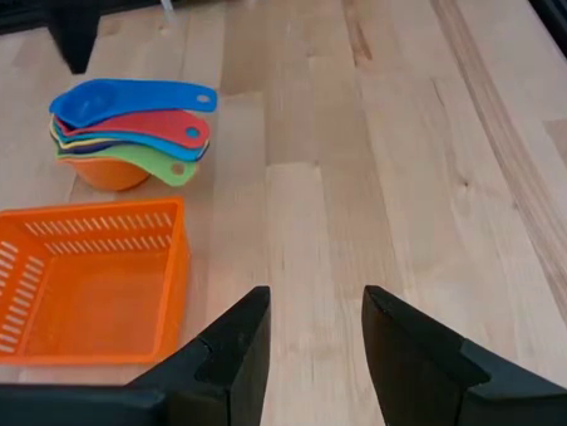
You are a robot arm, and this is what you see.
- Euclidean distance to the orange basket @ x=70, y=294 from fingertips: 0.277 metres
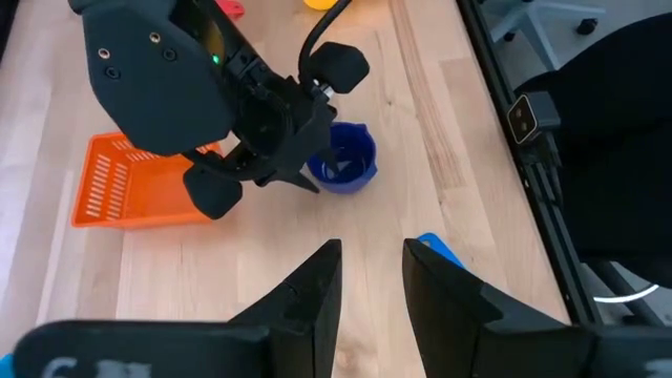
- Euclidean distance to the basket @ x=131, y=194 from fingertips: 0.418 metres
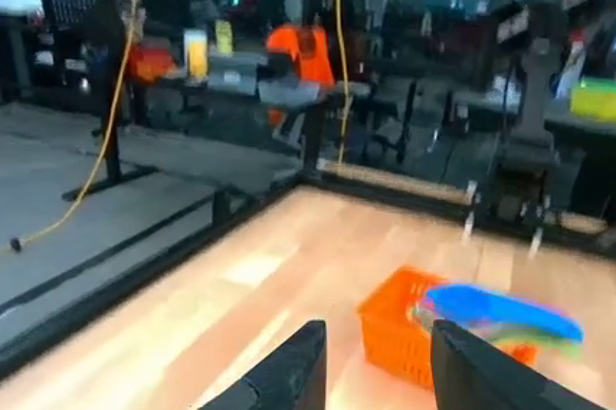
- Euclidean distance to the orange basket @ x=395, y=337 from fingertips: 0.309 metres
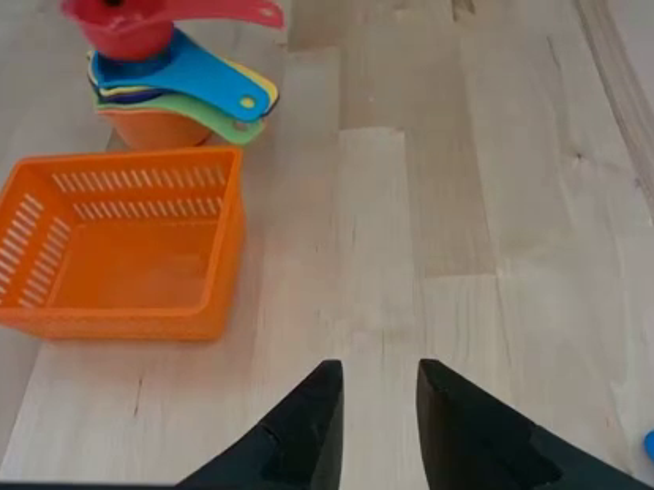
- Euclidean distance to the orange basket @ x=106, y=258 from fingertips: 0.290 metres
